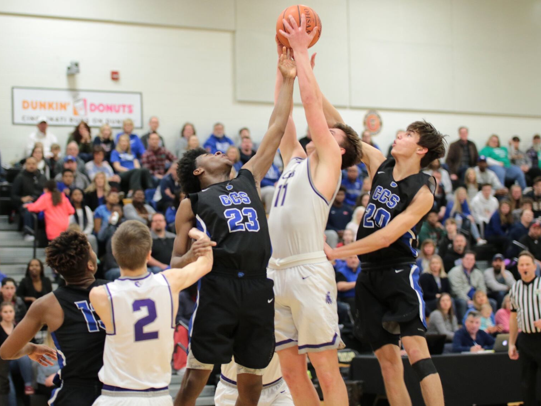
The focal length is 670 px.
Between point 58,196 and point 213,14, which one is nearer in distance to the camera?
point 58,196

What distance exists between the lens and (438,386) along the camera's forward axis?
16.7 ft

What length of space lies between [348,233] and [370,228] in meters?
6.74

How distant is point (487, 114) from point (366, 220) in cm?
1667

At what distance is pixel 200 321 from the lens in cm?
465

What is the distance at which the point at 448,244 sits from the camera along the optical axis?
14.3m

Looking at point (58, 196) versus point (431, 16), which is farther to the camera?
point (431, 16)

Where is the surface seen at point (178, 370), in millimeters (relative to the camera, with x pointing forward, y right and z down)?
(9798, -1352, 2445)

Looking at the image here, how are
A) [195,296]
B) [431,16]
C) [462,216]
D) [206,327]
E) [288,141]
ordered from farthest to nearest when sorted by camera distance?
[431,16] > [462,216] > [195,296] > [288,141] > [206,327]

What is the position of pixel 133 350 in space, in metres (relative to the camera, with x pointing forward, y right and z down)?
(4.06, -0.83, 0.89)

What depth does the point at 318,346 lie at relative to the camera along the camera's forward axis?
4.91 metres

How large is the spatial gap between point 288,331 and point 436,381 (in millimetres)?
1191

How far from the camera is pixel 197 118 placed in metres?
17.9

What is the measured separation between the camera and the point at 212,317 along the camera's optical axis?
15.2ft

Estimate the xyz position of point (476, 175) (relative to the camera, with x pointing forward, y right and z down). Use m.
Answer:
(17.98, 5.55, -0.73)

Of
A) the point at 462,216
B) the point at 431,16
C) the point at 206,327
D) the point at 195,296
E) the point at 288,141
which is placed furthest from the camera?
the point at 431,16

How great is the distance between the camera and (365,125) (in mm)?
19435

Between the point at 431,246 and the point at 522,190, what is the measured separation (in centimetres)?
683

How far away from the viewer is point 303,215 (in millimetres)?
5123

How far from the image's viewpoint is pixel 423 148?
5671 mm

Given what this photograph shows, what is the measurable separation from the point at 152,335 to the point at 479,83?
61.7 feet

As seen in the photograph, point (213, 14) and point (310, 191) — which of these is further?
point (213, 14)

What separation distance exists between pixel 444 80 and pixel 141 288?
1794 centimetres
